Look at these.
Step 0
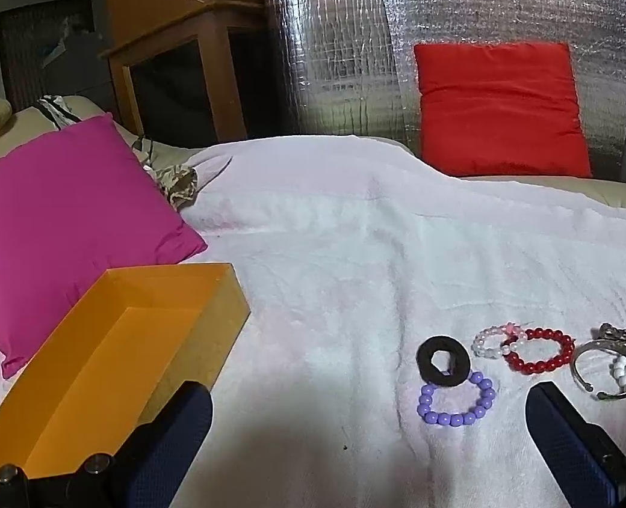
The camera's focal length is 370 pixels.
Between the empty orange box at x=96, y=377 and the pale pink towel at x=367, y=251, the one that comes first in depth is the empty orange box.
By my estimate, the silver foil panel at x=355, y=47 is 902 millimetres from the camera.
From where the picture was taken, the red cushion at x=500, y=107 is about 713 millimetres away.
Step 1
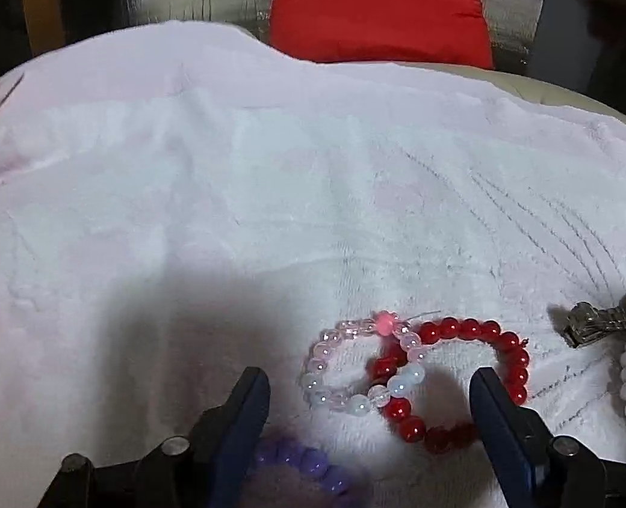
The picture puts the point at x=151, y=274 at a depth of 183 millimetres.
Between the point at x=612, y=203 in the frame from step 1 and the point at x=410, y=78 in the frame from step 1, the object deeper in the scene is the point at x=410, y=78 in the frame from step 1.
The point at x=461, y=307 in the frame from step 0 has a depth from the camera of 331 millimetres.
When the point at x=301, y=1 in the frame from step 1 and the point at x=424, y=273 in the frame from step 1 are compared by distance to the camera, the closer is the point at x=424, y=273 in the frame from step 1.
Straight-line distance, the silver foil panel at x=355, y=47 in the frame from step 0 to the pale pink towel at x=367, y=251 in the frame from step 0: 718 millimetres.
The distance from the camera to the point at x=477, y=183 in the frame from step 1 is 224 millimetres.
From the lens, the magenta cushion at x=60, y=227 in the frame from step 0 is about 458 millimetres away.
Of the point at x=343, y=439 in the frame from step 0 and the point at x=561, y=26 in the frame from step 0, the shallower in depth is the point at x=343, y=439 in the frame from step 0.
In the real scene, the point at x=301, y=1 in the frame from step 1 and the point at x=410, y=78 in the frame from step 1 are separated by 309 millimetres, point to point.
